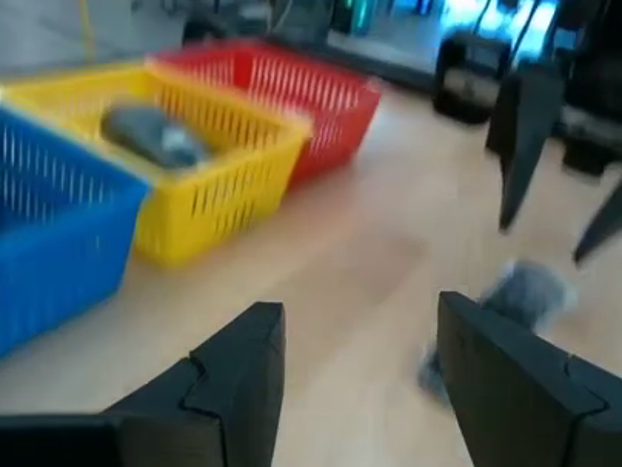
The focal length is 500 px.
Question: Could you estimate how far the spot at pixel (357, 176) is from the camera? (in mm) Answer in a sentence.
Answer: The spot at pixel (357, 176) appears at a camera distance of 366 mm.

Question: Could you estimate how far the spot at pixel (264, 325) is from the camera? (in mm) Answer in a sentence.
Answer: The spot at pixel (264, 325) appears at a camera distance of 87 mm.

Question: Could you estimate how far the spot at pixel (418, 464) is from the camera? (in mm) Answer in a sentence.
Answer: The spot at pixel (418, 464) appears at a camera distance of 176 mm.

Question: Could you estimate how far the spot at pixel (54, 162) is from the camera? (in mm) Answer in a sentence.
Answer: The spot at pixel (54, 162) appears at a camera distance of 239 mm.

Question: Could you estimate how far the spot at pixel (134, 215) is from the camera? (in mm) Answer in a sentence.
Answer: The spot at pixel (134, 215) appears at a camera distance of 210 mm.

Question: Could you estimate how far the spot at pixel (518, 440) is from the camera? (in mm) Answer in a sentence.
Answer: The spot at pixel (518, 440) appears at a camera distance of 73 mm.

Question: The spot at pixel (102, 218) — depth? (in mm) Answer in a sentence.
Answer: The estimated depth of the spot at pixel (102, 218) from the camera is 196 mm.

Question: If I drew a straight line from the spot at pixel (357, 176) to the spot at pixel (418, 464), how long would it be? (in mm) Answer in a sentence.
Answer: The distance from the spot at pixel (357, 176) to the spot at pixel (418, 464) is 227 mm.

